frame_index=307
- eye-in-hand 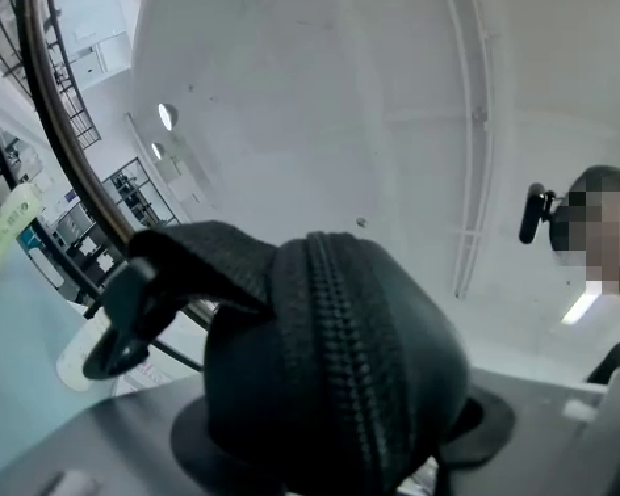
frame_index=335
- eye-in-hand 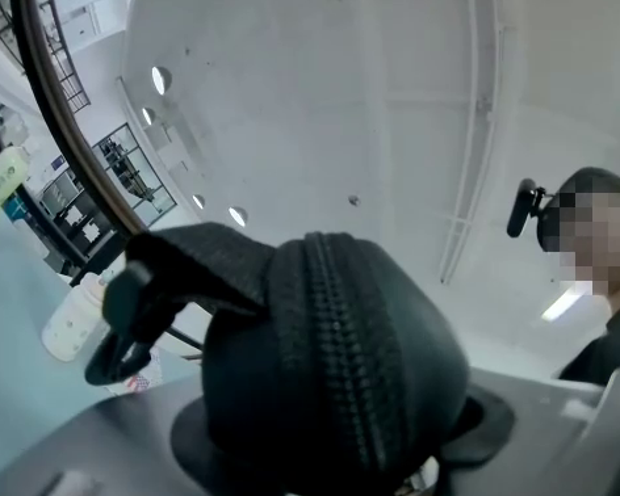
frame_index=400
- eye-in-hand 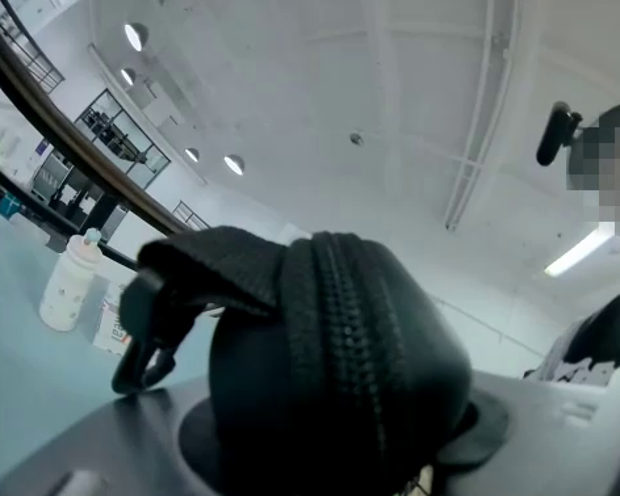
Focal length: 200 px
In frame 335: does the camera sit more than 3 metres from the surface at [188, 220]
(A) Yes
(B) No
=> (A) Yes
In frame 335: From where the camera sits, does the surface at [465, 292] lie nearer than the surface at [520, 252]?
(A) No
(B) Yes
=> (A) No
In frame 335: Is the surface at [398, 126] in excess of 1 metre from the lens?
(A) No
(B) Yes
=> (B) Yes
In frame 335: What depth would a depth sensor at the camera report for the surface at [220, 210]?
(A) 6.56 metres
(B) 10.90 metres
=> (A) 6.56 metres
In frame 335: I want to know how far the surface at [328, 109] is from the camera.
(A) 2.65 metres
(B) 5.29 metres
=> (A) 2.65 metres
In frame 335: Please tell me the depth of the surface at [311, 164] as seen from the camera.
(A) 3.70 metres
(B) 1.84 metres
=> (A) 3.70 metres
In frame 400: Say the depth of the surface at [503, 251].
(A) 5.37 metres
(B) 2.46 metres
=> (B) 2.46 metres
